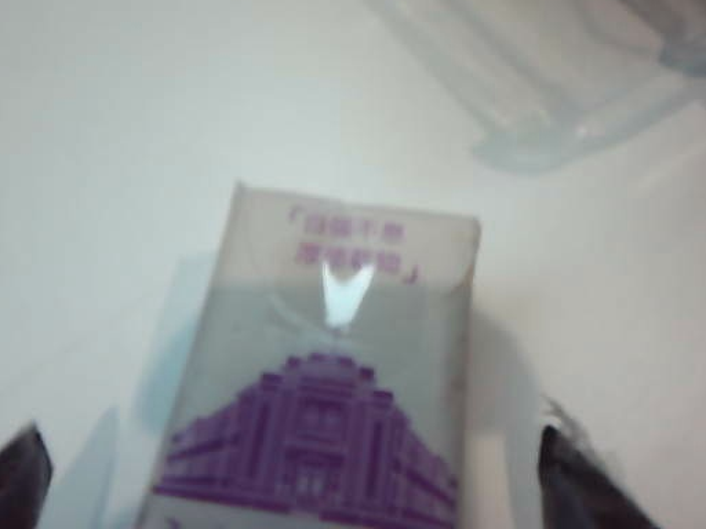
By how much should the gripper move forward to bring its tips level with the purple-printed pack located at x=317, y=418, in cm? About 0.7 cm.
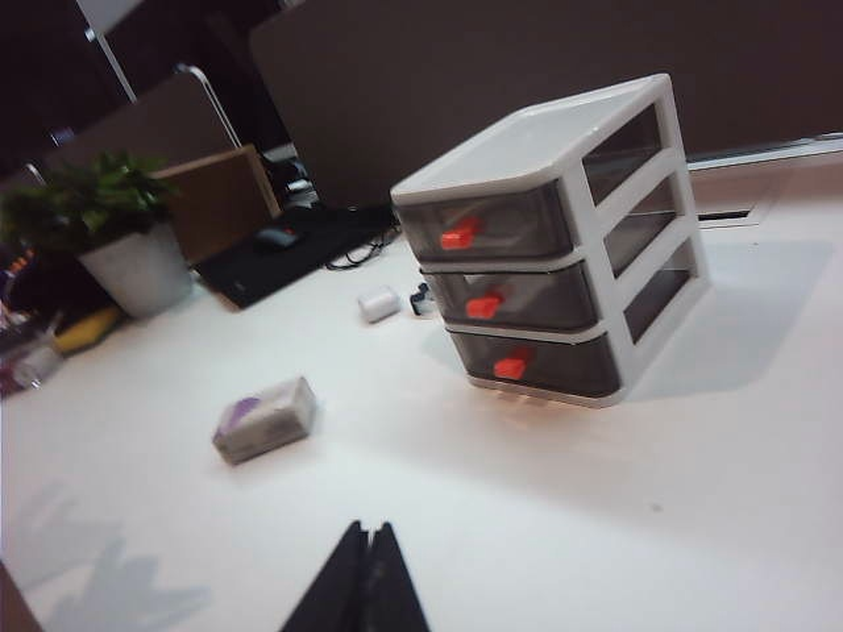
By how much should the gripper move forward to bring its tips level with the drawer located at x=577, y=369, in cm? About 23.9 cm.
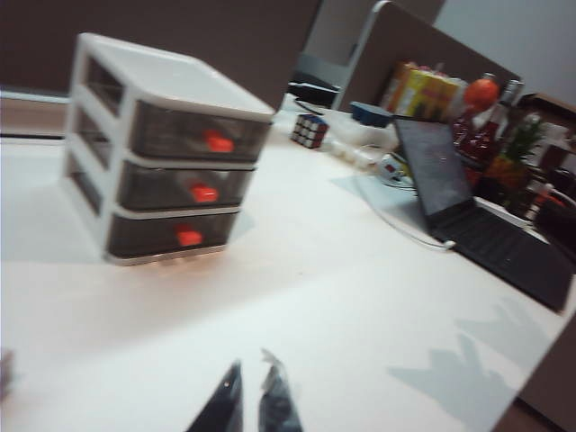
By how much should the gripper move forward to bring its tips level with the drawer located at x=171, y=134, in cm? About 26.0 cm.
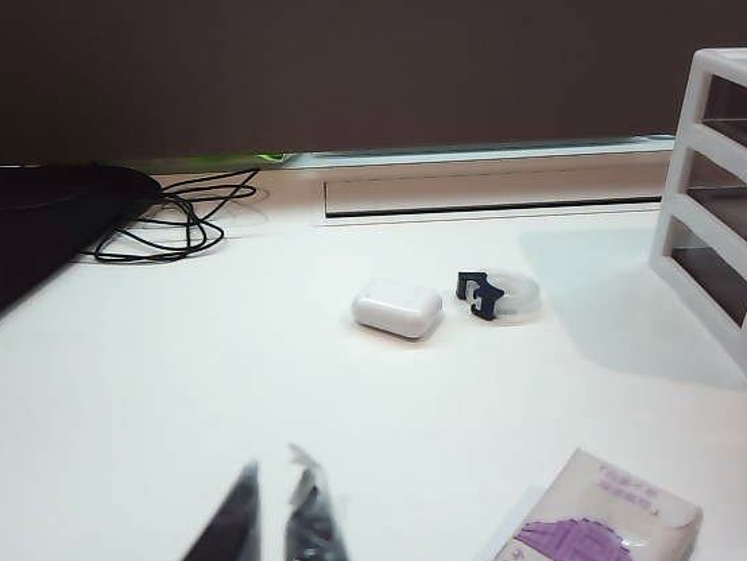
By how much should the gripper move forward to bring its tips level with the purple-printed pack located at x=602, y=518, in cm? About 9.3 cm.
